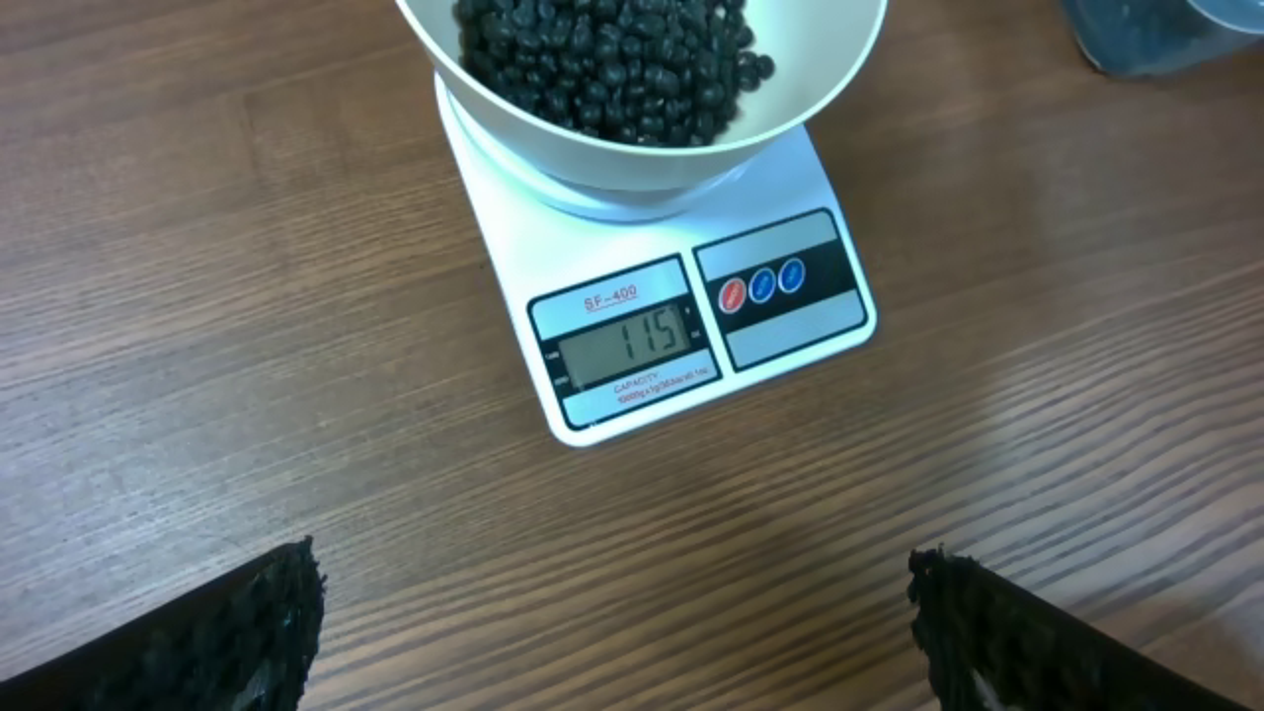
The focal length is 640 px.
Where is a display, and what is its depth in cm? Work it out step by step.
Pixel: (634, 342)
Edge pixels: (567, 366), (682, 324)
Span in the image = √((682 − 567)² + (366 − 324)²) = 122 px
Actual span ≈ 5.0 cm
Depth = focal length × actual span / span in the image = 640 × 5.0 / 122 = 26.2 cm
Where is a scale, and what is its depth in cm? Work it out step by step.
Pixel: (686, 293)
Edge pixels: (495, 268), (815, 155)
Span in the image = √((815 − 495)² + (268 − 155)²) = 339 px
Actual span ≈ 15.0 cm
Depth = focal length × actual span / span in the image = 640 × 15.0 / 339 = 28.3 cm
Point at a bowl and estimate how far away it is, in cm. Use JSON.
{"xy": [818, 32], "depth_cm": 24.2}
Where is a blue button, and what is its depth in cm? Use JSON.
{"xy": [792, 277], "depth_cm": 27.7}
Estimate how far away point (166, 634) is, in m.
0.065
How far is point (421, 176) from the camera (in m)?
0.280
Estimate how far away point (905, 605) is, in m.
0.278
